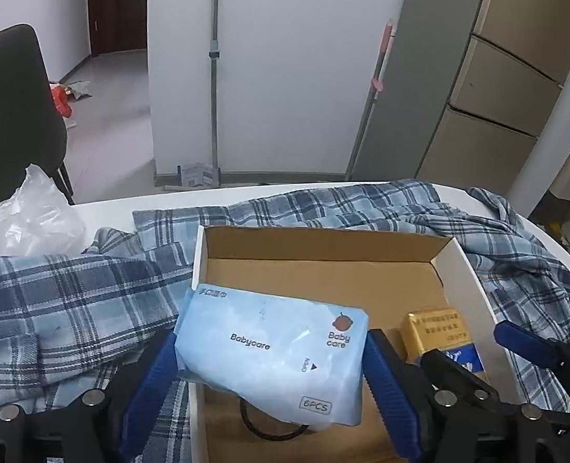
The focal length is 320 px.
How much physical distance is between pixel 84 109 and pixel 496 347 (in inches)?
105.10

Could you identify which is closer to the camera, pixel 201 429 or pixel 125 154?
pixel 201 429

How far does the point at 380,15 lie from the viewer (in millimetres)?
1009

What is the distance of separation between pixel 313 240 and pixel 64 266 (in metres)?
0.195

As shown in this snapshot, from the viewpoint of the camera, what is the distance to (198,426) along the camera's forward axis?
0.139 metres

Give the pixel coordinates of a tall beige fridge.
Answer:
(524, 56)

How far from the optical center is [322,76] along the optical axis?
1179mm

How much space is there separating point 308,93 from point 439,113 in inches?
21.60

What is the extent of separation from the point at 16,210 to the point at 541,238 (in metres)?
0.700

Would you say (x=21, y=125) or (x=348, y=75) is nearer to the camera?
(x=21, y=125)

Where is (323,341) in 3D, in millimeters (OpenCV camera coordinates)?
(13, 38, 104)

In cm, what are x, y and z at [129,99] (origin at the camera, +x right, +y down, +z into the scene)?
(-119.6, -105.1, 212.0)

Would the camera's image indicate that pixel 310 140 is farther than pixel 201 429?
Yes

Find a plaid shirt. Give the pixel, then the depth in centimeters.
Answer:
[11, 315], 14.1 centimeters

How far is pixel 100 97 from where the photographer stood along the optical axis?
2131 mm

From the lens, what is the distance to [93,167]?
150.8 cm

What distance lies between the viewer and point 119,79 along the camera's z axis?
2.411 m

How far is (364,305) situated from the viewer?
0.854 ft

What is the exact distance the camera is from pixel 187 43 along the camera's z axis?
38.82 inches
